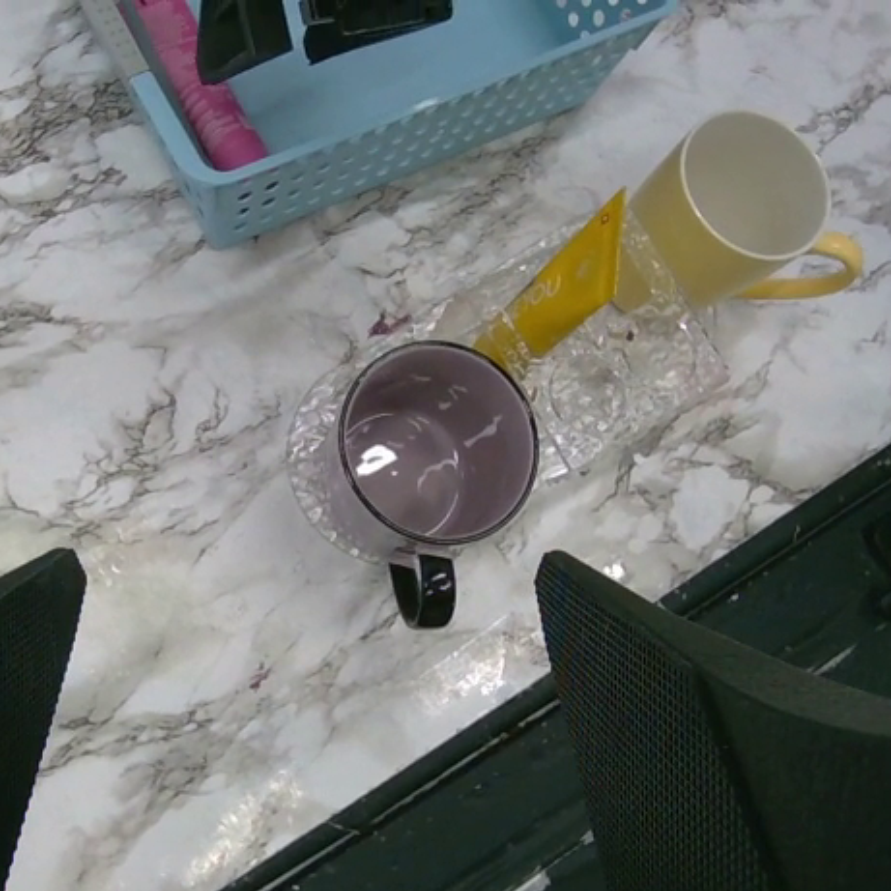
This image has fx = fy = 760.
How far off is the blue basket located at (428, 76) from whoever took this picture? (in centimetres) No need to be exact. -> Approximately 46 centimetres
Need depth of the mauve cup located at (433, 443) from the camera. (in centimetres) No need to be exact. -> Approximately 40 centimetres
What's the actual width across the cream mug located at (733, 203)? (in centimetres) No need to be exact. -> Approximately 9 centimetres
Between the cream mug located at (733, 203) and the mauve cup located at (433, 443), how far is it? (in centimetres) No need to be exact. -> Approximately 21 centimetres
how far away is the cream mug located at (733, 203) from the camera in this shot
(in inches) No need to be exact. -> Approximately 16 inches
